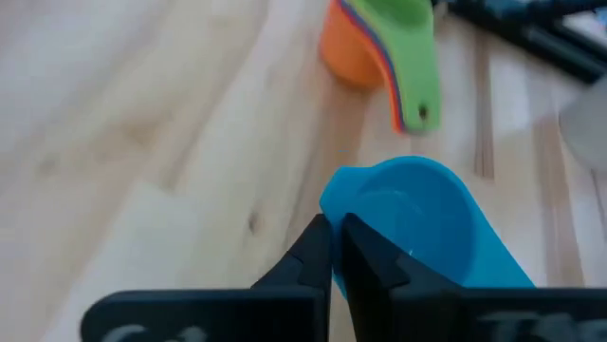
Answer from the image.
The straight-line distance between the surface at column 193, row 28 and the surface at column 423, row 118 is 19.3 cm.
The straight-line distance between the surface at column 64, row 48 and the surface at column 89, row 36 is 1.9 cm.
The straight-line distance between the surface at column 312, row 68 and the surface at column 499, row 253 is 20.6 cm.
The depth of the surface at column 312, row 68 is 27.0 cm.
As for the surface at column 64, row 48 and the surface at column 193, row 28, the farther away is the surface at column 193, row 28.
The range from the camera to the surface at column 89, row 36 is 21.5 cm.
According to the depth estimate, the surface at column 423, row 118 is 21.5 cm from the camera.
